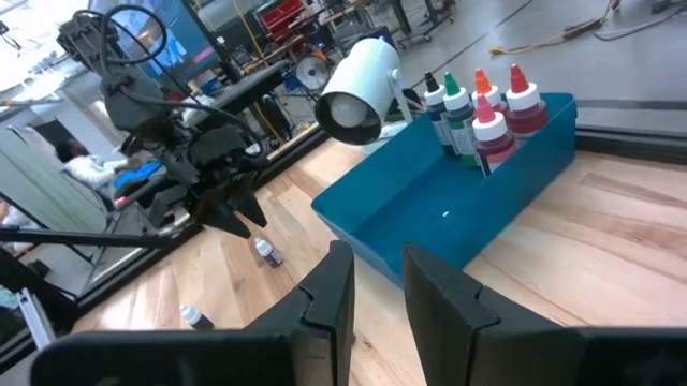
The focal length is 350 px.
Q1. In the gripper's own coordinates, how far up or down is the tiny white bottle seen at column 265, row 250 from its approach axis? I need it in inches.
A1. Down 7.0 inches.

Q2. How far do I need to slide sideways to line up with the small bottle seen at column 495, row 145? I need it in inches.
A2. Right 4.9 inches.

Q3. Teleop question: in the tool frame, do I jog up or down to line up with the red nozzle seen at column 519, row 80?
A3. Up.

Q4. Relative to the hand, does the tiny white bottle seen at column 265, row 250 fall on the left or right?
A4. Left.

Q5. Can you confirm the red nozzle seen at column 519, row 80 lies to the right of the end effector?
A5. Yes.

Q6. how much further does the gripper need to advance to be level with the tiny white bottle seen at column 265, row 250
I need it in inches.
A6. Approximately 12.4 inches.

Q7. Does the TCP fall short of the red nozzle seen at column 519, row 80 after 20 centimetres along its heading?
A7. Yes.

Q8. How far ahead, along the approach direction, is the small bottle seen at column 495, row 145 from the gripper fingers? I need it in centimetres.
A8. Approximately 21.4 centimetres.

